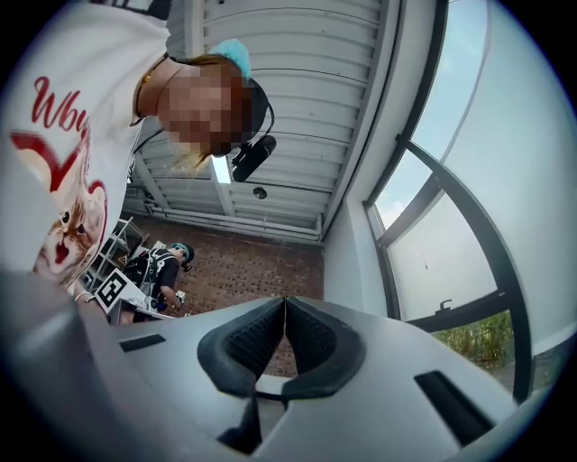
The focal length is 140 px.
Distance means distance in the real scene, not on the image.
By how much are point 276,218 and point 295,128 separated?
1.657 metres

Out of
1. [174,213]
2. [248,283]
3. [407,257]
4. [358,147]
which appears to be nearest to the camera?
[407,257]

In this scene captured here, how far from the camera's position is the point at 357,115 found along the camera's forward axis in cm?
122.0

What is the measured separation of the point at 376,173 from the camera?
1432 mm

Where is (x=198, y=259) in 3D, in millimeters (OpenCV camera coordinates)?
(-1575, 591, 2153)

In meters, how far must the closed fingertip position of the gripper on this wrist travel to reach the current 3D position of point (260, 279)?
2.187

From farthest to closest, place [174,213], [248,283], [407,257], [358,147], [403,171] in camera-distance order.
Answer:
1. [174,213]
2. [248,283]
3. [358,147]
4. [403,171]
5. [407,257]

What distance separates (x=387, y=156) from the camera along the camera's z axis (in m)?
1.244

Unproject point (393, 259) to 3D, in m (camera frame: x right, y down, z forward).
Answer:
(1.006, 0.317, 1.098)

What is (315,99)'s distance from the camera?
45.94 inches

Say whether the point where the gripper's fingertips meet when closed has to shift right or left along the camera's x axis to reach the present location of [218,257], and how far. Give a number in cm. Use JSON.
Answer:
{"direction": "left", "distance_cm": 120.5}

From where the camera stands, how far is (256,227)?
7.832 feet

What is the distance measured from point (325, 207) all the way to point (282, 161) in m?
1.067

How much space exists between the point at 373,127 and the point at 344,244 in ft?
4.488

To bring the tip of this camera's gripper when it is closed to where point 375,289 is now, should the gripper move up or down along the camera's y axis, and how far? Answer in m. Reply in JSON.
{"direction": "down", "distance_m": 0.505}

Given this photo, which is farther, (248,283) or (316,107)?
(248,283)

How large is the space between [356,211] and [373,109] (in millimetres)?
1181

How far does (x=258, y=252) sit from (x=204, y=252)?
3.295 ft

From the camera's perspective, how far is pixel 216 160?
1487 mm

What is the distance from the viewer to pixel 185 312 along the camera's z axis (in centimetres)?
156.9

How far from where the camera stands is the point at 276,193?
2.244m

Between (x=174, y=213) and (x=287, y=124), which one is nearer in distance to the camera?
(x=287, y=124)

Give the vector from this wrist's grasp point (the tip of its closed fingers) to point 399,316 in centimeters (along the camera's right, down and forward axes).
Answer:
(90.8, 67.2, 69.4)

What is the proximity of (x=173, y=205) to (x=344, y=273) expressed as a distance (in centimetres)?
375.9

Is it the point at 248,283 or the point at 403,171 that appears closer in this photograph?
the point at 403,171

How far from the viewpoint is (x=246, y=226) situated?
239.7 cm

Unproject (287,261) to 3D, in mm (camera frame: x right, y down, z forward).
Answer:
(-10, 610, 2337)
